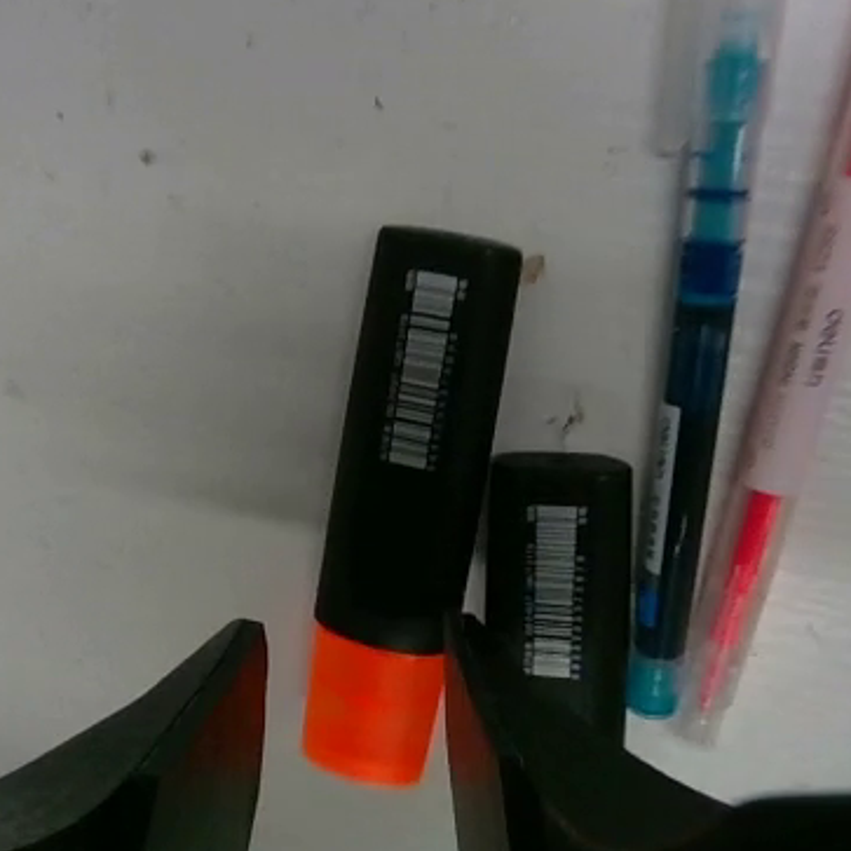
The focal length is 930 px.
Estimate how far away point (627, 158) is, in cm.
14.4
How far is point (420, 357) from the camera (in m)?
0.152
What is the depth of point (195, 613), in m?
0.198
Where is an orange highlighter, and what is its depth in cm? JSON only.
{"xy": [441, 296], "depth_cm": 14.8}
